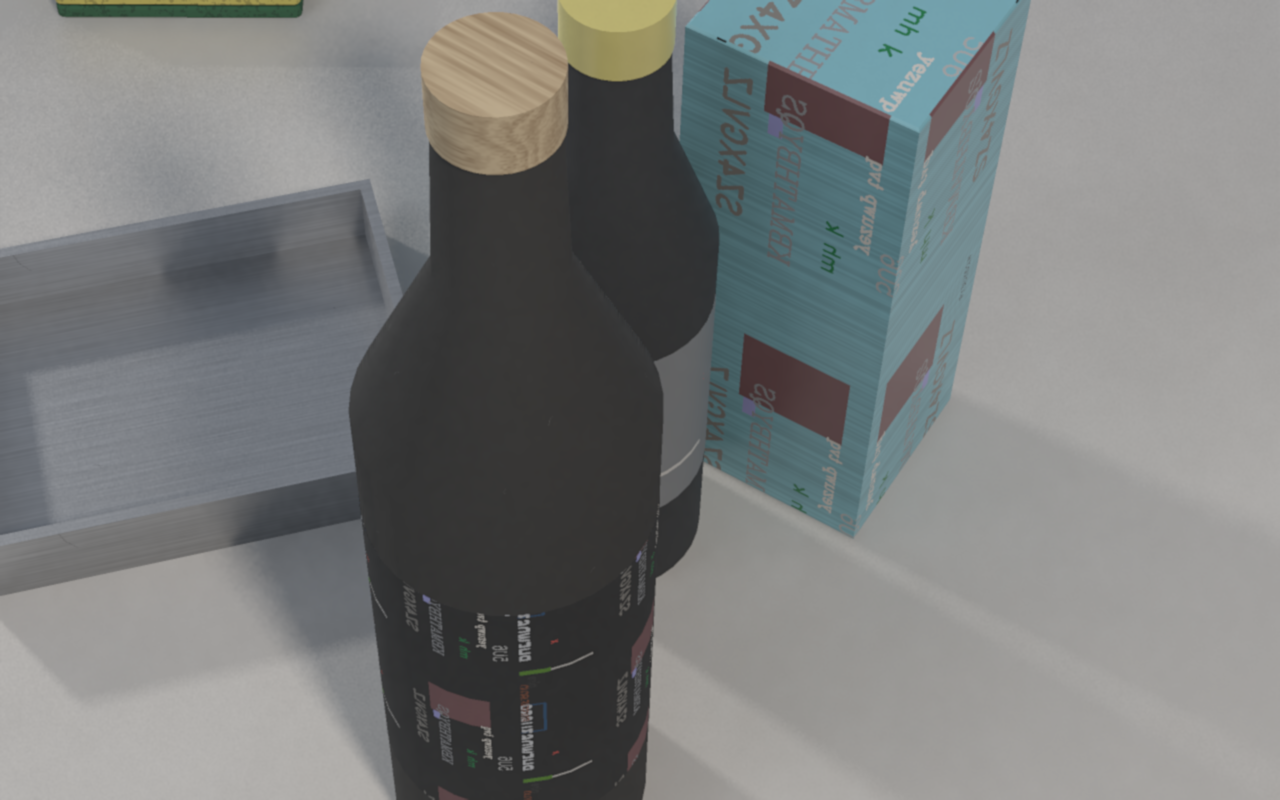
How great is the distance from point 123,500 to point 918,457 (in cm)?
26.0

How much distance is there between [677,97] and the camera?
0.912 m

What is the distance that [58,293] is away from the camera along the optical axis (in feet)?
2.774

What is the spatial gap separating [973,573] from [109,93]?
36.6 cm

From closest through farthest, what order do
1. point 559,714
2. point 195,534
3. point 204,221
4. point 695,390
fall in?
point 559,714
point 695,390
point 195,534
point 204,221

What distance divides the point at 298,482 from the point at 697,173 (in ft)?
0.548

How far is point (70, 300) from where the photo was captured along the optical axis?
2.768 ft

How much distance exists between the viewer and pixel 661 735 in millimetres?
750

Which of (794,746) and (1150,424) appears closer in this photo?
(794,746)

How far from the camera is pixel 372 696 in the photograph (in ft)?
2.481

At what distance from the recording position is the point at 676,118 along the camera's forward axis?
905 millimetres

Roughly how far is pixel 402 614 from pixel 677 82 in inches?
13.87

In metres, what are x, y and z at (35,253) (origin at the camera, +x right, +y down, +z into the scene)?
(-0.203, -0.049, 0.827)

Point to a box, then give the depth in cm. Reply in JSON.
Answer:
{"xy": [842, 227], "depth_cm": 68.6}

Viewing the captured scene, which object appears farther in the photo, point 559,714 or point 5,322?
point 5,322

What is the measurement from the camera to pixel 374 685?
75.9 centimetres

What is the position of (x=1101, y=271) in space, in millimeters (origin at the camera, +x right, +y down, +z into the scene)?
(162, -45, 865)

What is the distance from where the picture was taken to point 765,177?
69.0 centimetres
